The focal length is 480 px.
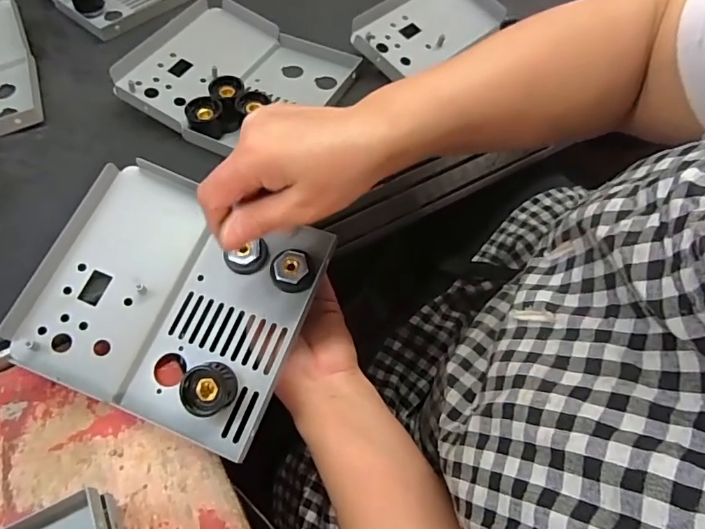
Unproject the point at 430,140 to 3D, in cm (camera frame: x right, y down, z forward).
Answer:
(4.2, -6.7, 26.6)

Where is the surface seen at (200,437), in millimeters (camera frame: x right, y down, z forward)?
(-93, 105, 286)

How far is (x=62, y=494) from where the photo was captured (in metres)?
0.27

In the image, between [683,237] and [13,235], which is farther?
[13,235]

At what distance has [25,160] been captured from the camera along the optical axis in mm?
369

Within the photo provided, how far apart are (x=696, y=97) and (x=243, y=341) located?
0.966 feet

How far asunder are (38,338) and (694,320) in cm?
34.1

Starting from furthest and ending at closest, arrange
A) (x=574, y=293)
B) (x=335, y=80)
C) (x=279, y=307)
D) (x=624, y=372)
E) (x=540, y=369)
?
(x=335, y=80) > (x=279, y=307) > (x=574, y=293) > (x=540, y=369) > (x=624, y=372)

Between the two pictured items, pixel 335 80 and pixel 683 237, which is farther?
pixel 335 80

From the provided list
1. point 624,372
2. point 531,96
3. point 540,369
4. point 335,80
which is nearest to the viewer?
point 624,372

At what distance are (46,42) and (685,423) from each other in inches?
22.83

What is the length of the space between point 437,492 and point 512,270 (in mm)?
255

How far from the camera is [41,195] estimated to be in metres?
0.34

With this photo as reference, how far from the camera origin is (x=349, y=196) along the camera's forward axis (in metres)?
0.26

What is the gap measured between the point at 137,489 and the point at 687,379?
278mm

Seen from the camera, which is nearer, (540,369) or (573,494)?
(573,494)

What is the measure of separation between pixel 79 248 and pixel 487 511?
0.29 metres

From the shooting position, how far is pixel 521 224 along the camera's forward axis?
0.50 m

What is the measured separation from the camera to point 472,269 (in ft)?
1.66

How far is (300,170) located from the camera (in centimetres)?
24.6

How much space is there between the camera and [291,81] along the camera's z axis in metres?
0.45

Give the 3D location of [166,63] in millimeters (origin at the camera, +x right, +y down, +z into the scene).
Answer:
(-167, -180, 423)

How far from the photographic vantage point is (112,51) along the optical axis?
45.9cm
